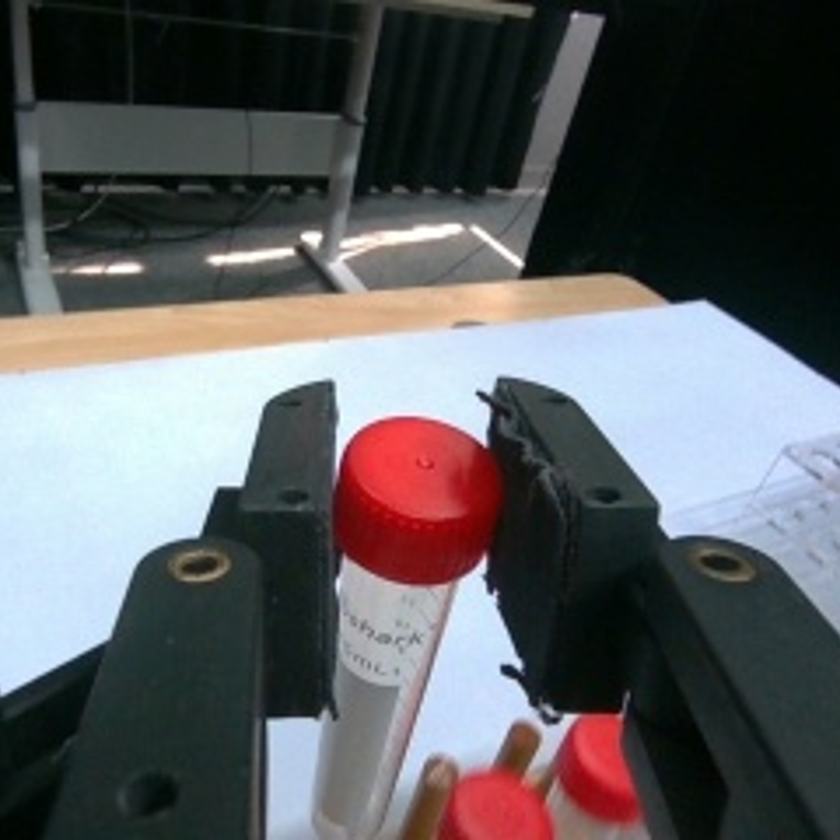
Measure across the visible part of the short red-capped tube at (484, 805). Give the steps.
True size ~ 1.9 cm
Edges: (446, 805), (544, 805)
Apparent size = 544 - 446 = 98 px
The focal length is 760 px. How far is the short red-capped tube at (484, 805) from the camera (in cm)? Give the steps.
Depth = focal length * true size / apparent size = 760 * 1.9 / 98 = 14.7 cm
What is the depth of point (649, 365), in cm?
59.1
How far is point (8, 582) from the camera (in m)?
0.322
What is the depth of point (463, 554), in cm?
9.1
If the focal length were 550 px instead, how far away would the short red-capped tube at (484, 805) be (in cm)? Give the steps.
Depth = focal length * true size / apparent size = 550 * 1.9 / 98 = 10.7 cm
